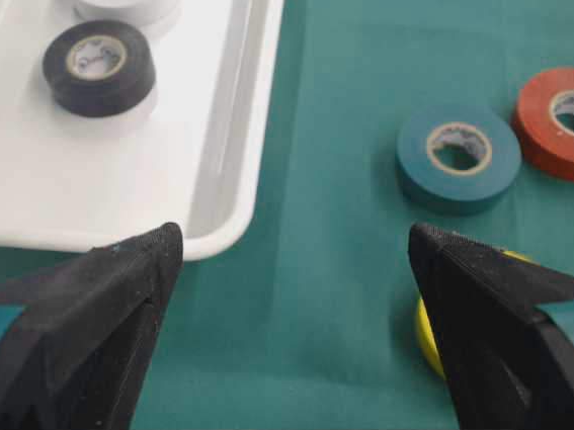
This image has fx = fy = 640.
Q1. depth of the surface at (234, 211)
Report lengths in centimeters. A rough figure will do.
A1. 32

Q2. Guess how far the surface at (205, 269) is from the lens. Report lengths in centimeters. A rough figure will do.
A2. 35

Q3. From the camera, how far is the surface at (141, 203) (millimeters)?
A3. 372

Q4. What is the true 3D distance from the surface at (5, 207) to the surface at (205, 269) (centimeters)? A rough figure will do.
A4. 12

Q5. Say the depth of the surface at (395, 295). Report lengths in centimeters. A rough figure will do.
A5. 34

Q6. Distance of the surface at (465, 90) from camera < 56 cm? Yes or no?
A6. Yes

